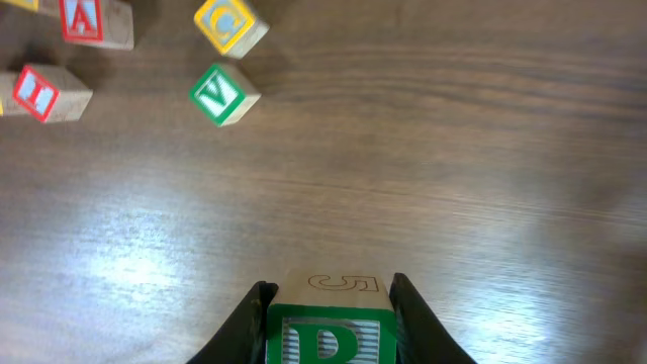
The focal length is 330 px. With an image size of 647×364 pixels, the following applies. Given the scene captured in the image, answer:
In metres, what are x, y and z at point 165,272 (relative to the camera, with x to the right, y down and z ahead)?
(-0.144, 0.081, 0.297)

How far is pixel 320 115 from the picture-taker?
24.0 cm

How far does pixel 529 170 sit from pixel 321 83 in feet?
0.52

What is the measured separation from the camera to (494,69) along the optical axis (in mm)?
215

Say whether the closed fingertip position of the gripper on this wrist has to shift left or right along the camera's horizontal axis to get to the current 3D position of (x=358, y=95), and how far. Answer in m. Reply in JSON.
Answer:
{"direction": "right", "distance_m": 0.025}

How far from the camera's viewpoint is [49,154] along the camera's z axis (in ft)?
0.92

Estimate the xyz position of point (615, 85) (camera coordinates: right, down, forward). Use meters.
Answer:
(0.186, -0.062, 0.208)

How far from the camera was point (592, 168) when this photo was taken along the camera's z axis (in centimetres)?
22.2

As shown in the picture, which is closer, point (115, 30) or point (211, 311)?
point (115, 30)

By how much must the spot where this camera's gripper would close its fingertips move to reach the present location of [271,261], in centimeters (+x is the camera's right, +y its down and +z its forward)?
(-4.4, 3.3, 18.3)

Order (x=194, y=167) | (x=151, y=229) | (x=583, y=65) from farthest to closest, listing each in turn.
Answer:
(x=151, y=229), (x=194, y=167), (x=583, y=65)

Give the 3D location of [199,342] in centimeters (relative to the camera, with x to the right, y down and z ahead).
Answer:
(-11.9, 15.3, 31.3)

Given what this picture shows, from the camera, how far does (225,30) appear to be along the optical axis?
0.671 feet

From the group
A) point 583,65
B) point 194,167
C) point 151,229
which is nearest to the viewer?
point 583,65

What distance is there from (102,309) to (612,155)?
0.45m

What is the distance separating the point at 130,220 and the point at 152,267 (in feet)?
0.15

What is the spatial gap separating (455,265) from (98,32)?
0.995 feet

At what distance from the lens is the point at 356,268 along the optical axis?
0.27m

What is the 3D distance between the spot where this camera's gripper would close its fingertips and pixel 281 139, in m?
0.17

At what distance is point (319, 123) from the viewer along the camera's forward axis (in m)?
0.24

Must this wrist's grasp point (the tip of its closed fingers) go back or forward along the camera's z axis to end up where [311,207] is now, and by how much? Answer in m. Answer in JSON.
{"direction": "forward", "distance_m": 0.165}

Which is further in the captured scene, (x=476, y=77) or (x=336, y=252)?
(x=336, y=252)

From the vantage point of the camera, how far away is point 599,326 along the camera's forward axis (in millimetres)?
252

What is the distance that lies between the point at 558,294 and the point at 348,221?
0.17 metres

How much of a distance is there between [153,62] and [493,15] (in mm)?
241

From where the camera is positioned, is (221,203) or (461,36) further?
(221,203)

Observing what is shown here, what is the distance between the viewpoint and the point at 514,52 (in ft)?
0.69
